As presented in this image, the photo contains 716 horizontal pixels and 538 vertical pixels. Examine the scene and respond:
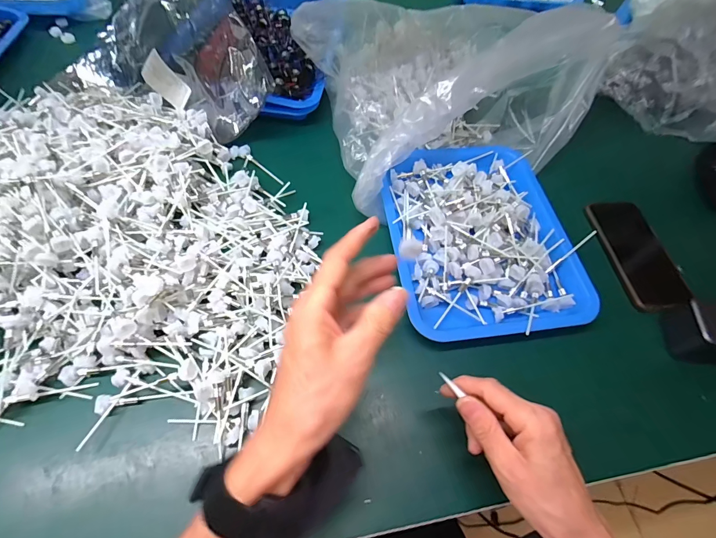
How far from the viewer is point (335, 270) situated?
0.236 metres

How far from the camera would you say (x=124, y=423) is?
357 millimetres

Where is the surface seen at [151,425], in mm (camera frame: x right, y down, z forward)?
(-201, 152, 354)

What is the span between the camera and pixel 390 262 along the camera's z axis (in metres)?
0.288

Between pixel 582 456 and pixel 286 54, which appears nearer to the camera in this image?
pixel 582 456

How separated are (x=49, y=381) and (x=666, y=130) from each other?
3.139ft

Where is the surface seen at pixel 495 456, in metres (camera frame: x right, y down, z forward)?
(0.102, 0.139, 0.271)

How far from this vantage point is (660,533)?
102.3 centimetres

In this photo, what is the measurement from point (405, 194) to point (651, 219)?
1.660 ft

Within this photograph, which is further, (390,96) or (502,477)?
(390,96)

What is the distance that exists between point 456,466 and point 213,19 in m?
0.621

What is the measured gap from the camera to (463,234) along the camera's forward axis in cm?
44.4

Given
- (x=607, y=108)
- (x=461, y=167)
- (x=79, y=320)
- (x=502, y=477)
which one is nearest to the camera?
(x=502, y=477)

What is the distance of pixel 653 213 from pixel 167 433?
2.693ft

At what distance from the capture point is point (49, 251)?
380 millimetres

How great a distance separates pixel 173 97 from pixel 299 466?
56.9 centimetres

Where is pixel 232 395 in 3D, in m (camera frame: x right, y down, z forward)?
(-0.121, 0.122, 0.351)

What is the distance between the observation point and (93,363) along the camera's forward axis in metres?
0.368

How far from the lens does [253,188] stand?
0.499m

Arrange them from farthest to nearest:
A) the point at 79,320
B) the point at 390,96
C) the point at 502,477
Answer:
1. the point at 390,96
2. the point at 79,320
3. the point at 502,477

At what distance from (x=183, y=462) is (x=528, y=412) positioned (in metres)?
0.306

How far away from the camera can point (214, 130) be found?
561 mm

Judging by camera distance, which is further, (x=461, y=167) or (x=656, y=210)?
(x=656, y=210)
